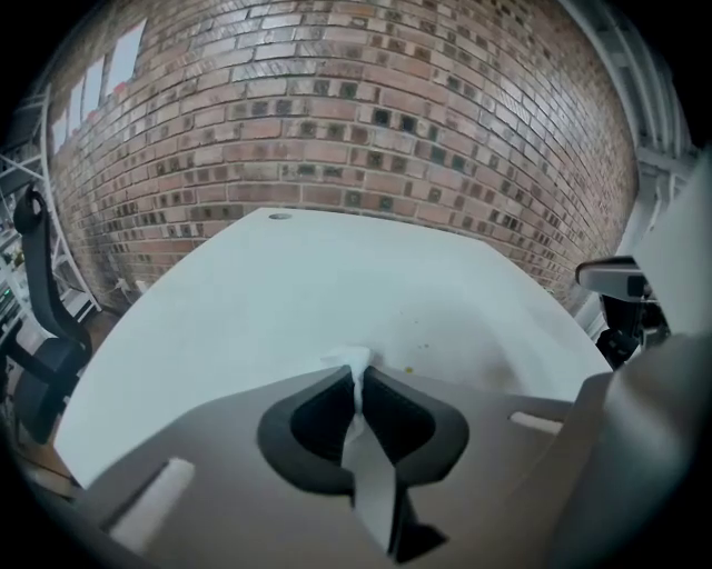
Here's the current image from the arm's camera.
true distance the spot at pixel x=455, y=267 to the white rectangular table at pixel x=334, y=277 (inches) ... 9
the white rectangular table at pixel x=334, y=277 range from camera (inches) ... 8
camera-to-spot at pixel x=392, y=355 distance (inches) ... 5
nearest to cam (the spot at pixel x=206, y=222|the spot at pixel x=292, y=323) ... spot at pixel x=292, y=323
